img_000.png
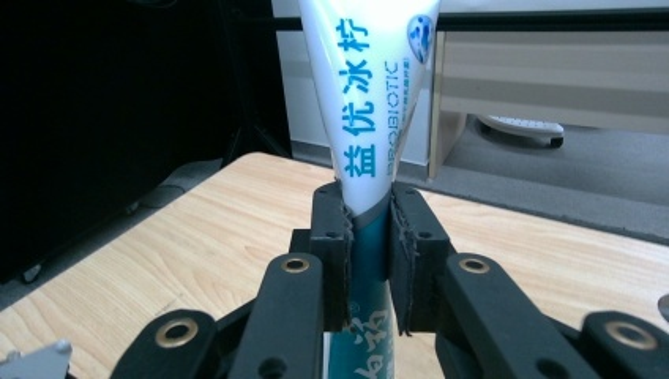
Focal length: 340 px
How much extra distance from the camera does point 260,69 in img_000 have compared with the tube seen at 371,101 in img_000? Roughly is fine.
1.4 m behind.
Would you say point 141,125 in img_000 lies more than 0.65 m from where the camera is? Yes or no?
yes
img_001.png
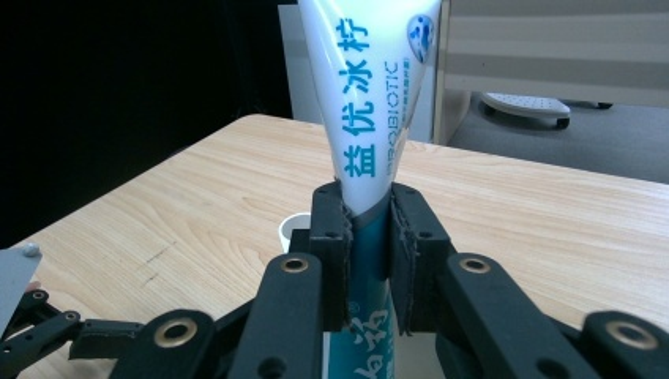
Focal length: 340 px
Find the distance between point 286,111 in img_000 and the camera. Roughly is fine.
Close to 1.6 m.
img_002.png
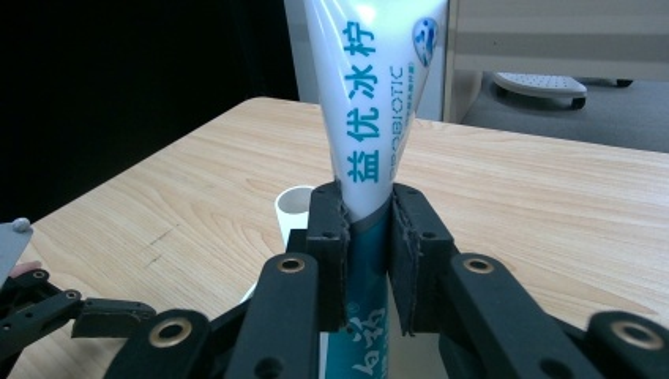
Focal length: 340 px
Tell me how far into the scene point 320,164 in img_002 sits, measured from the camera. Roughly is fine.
It's roughly 0.4 m from the lens.
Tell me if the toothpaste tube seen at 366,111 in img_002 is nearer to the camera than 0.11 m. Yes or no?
yes
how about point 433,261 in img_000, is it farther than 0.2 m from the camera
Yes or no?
no
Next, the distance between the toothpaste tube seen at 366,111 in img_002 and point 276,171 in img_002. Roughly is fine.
About 0.3 m apart.
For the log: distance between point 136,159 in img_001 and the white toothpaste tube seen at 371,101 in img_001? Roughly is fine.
Around 1.5 m, point to point.
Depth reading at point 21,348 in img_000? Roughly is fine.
Estimated at 0.3 m.
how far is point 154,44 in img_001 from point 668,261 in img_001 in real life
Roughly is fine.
approx 1.5 m
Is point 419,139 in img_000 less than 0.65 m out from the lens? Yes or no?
no
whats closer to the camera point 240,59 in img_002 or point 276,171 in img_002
I'd say point 276,171 in img_002.
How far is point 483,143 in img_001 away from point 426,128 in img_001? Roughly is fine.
Estimated: 0.3 m.
